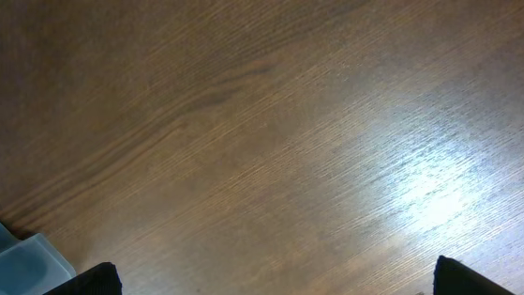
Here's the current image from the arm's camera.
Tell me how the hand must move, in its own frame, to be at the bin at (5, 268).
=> 0.245 meters left; 0.132 meters down; 0.145 meters forward
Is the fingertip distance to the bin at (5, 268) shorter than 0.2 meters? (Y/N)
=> N
